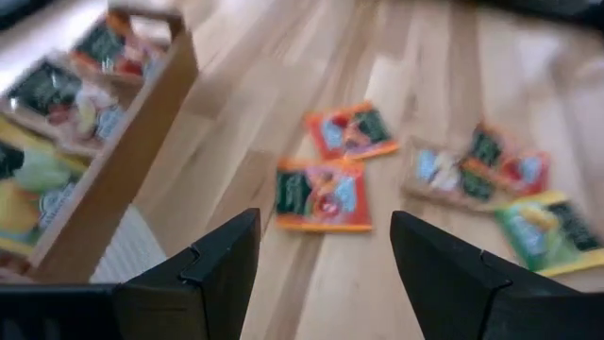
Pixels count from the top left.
Tell me how far into the scene point (410, 175) sits, measured from the camera.

27.0 cm

is point (211, 306) closer than 3.2 cm to the camera
Return a boolean.

False

Distance of point (80, 154) from the lens?

20.6 cm

Distance from point (410, 175) to point (145, 60)?

25.8 cm

Of point (145, 60) and point (293, 303), which is a longer way from the camera?

Point (145, 60)

How far does point (367, 177) lie from the point of view of this shot?

26.9 cm

Point (367, 177) is how far from point (211, 306)?

22.1 cm

Please estimate how far point (273, 261) lies from point (293, 303).

3.2 cm

